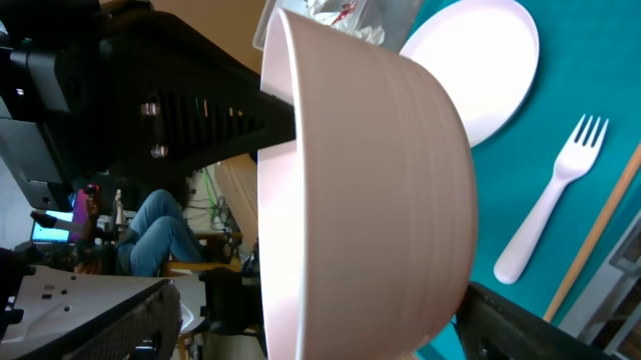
Should a rope on the chopstick at (628, 174) be pulled rightwards to centre it in the frame? no
Relative to the chopstick at (628, 174), is the camera's pointing error a rightward one? no
